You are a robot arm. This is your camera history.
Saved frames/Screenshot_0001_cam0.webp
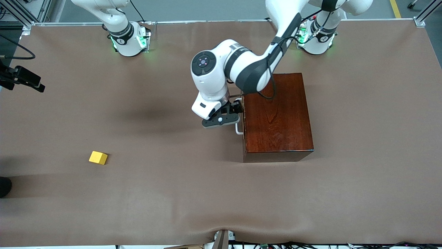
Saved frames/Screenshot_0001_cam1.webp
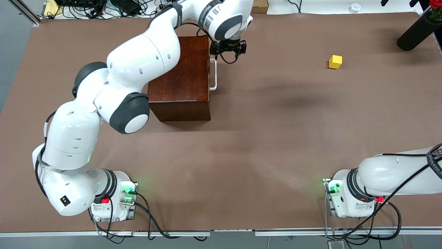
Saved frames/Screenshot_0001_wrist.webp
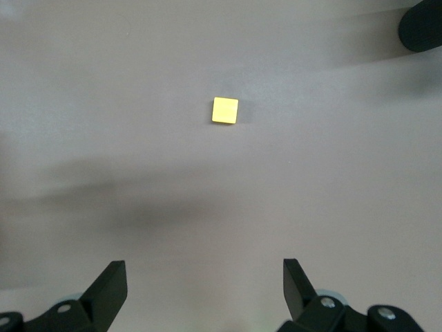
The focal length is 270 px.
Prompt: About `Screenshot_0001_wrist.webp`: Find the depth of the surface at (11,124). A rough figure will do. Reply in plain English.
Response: Looking through the camera, the surface at (11,124) is about 0.61 m away.

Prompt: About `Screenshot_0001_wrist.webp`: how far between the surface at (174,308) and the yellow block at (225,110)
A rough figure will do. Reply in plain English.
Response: The direct distance between the surface at (174,308) and the yellow block at (225,110) works out to 0.51 m.

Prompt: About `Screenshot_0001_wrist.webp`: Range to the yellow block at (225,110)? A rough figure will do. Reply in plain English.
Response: The photo places the yellow block at (225,110) at a depth of 0.56 m.

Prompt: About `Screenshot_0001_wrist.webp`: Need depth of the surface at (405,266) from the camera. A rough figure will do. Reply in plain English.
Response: The depth of the surface at (405,266) is 0.65 m.

